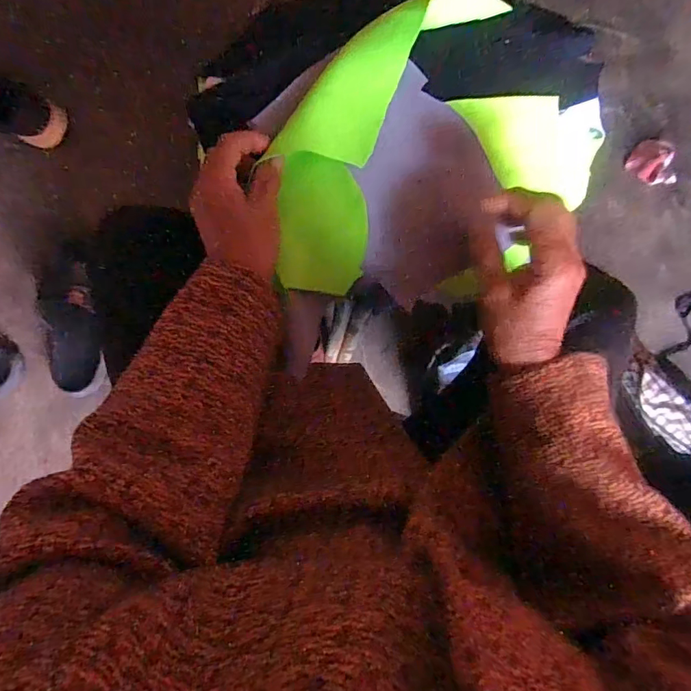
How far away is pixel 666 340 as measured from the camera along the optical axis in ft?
2.915

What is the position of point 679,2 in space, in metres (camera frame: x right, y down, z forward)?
(0.652, -0.670, 0.926)

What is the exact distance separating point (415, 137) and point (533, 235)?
15.4 centimetres

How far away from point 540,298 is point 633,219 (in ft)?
2.437

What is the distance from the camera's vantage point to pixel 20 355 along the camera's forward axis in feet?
2.666

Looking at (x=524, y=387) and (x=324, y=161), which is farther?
(x=324, y=161)

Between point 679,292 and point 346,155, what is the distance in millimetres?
788

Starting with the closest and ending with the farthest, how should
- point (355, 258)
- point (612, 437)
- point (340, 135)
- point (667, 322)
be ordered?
1. point (612, 437)
2. point (340, 135)
3. point (355, 258)
4. point (667, 322)

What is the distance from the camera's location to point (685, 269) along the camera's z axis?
869 millimetres

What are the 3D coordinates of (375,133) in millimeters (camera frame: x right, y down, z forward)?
(24, -168, 373)

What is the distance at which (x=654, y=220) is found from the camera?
2.857 ft

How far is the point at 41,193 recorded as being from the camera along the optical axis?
863 millimetres

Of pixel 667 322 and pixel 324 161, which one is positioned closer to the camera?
pixel 324 161

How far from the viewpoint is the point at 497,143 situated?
39.2cm

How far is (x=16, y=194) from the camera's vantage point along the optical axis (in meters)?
0.848

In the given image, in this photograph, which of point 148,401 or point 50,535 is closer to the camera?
point 50,535

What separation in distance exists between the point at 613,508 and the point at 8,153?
1.056 meters

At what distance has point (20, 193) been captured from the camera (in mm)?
850

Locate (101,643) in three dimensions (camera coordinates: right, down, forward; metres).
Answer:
(-0.092, 0.113, 0.177)

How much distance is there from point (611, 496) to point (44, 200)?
991 millimetres

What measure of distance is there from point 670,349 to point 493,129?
2.364ft

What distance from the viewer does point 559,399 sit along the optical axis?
1.024ft

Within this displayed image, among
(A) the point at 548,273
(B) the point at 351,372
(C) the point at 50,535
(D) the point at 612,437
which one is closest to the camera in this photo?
(C) the point at 50,535
